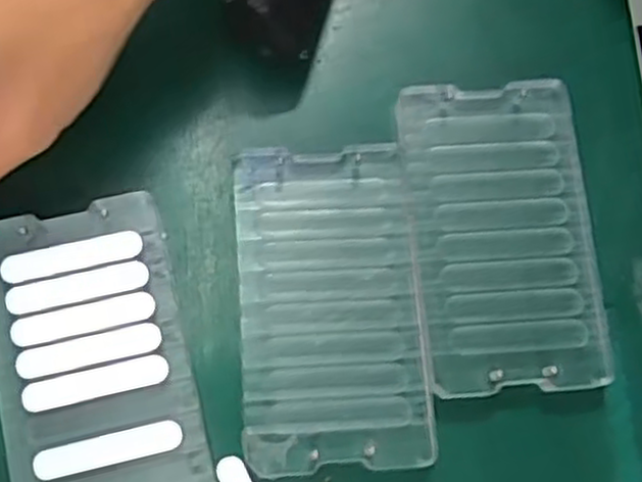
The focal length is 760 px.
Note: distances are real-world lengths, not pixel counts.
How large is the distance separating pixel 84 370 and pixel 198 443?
49 millimetres

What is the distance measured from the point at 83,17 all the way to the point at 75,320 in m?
0.104

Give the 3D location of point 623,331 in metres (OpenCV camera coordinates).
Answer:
(0.118, 0.036, 0.303)

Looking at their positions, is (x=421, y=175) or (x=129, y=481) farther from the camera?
(x=421, y=175)

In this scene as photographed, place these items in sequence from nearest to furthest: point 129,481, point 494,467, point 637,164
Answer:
1. point 129,481
2. point 494,467
3. point 637,164

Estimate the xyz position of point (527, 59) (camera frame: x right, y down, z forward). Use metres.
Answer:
(0.084, -0.074, 0.323)

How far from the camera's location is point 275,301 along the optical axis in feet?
0.920

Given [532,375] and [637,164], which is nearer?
[532,375]

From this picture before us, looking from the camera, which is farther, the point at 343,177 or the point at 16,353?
the point at 343,177

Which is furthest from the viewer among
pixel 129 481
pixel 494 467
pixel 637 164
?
pixel 637 164

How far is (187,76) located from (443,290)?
0.137 metres

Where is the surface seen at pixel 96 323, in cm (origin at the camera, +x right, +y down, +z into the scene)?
(-8.2, 3.0, 27.2)

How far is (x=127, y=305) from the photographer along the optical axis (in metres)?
0.274

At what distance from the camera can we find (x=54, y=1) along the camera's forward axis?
23.9 centimetres

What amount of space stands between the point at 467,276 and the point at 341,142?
0.074 m

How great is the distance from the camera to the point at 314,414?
270 millimetres

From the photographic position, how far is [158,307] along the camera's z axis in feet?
0.904

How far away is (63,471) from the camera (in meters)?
0.255

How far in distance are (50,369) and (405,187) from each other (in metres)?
0.148

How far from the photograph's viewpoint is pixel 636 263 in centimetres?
30.9

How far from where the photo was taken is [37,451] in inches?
10.08

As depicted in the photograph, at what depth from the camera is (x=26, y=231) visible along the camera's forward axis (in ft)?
0.914
